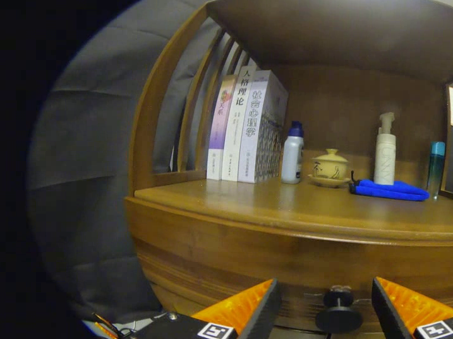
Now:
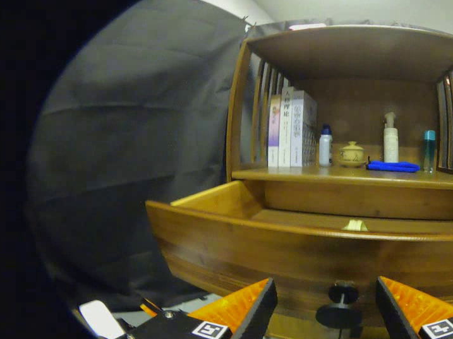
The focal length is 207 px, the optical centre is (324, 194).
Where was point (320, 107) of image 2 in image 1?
[292, 100]
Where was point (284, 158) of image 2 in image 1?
[230, 167]
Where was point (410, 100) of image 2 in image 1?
[412, 101]
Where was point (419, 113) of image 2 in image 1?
[421, 120]
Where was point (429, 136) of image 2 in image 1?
[437, 149]
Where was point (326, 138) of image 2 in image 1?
[295, 141]
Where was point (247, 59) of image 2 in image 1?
[197, 24]
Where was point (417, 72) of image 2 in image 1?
[428, 67]
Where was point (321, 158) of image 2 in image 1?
[286, 170]
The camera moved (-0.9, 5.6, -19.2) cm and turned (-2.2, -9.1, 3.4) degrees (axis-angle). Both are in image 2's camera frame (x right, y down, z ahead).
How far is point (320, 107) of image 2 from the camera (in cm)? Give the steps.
Match in image 1: (292, 100)
Lens distortion: too large to triangulate
Depth ≈ 67.7 cm
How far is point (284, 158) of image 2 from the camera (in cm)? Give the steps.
Match in image 1: (230, 167)
Lens distortion: too large to triangulate
Depth ≈ 57.0 cm
